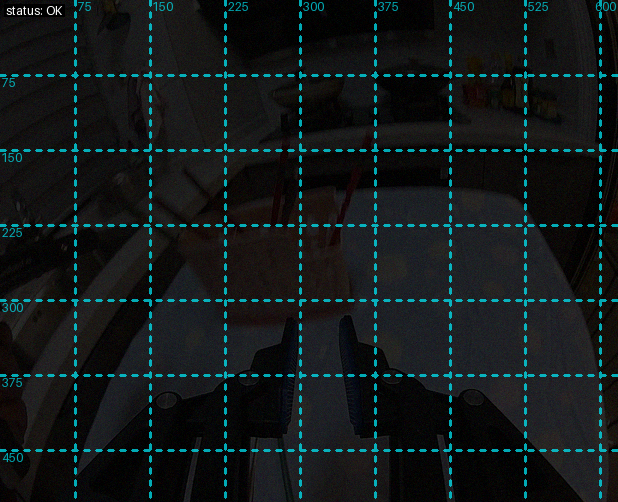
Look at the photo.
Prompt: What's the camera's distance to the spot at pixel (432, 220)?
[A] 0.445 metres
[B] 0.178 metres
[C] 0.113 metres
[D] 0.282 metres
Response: [A] 0.445 metres

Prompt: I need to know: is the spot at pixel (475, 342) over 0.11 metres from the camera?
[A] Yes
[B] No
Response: [A] Yes

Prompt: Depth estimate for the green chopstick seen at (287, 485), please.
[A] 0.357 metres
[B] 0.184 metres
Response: [B] 0.184 metres

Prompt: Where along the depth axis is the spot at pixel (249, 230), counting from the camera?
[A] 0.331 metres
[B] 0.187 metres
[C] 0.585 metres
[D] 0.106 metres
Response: [A] 0.331 metres

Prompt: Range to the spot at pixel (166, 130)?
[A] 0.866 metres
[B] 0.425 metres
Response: [A] 0.866 metres

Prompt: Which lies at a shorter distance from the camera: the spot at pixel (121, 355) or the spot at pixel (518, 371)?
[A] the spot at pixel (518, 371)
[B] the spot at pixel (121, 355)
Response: [A] the spot at pixel (518, 371)

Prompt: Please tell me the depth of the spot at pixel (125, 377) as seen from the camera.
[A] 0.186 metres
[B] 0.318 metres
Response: [B] 0.318 metres

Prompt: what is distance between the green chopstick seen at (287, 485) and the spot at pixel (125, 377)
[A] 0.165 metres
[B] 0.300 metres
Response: [B] 0.300 metres

